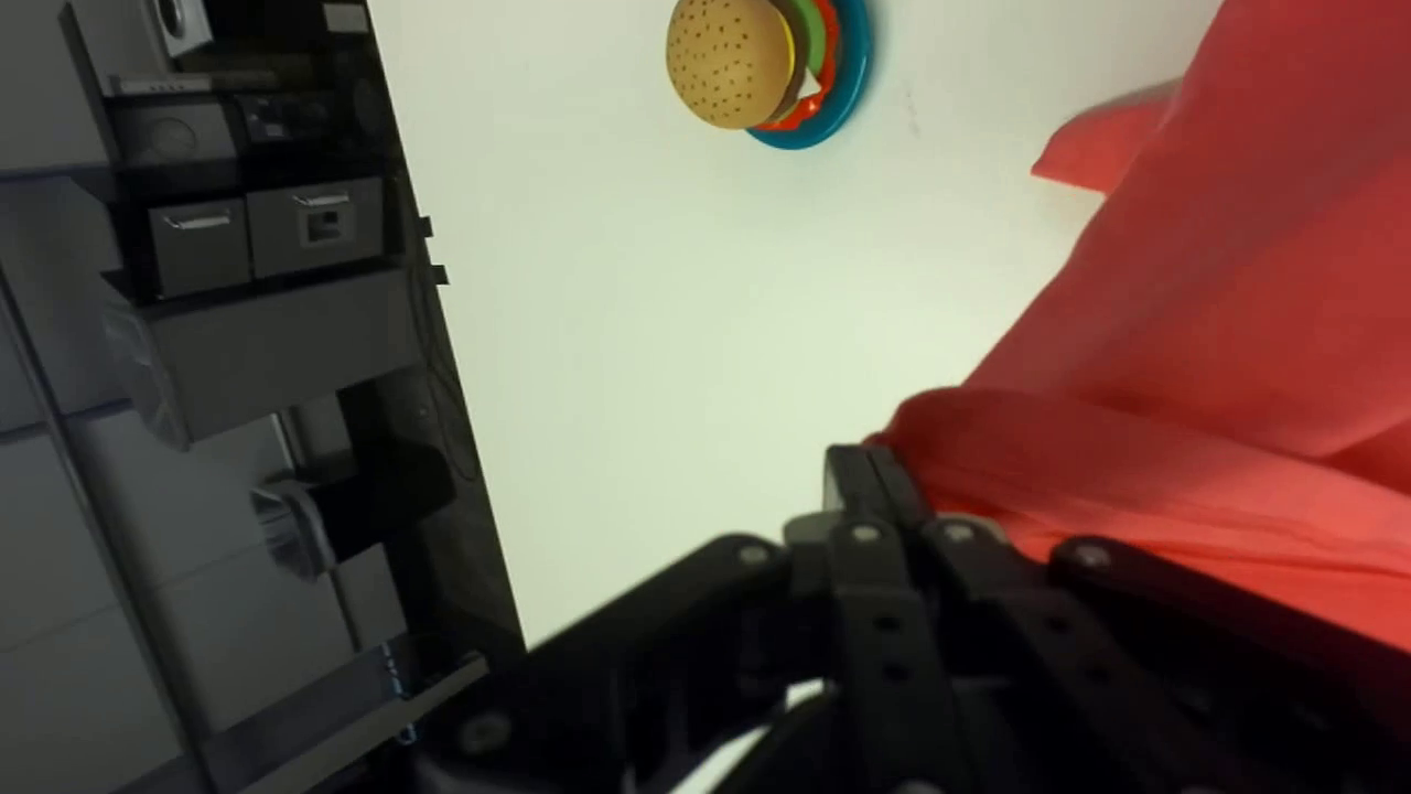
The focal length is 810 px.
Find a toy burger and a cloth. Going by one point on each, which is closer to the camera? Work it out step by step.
Toy burger: pixel (766, 56), depth ≈ 36.1 cm
Cloth: pixel (1251, 470), depth ≈ 15.2 cm
Depths: 15.2 < 36.1
Closer to the camera: cloth
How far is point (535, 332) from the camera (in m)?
0.66
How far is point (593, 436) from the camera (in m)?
0.66
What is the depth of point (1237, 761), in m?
0.07
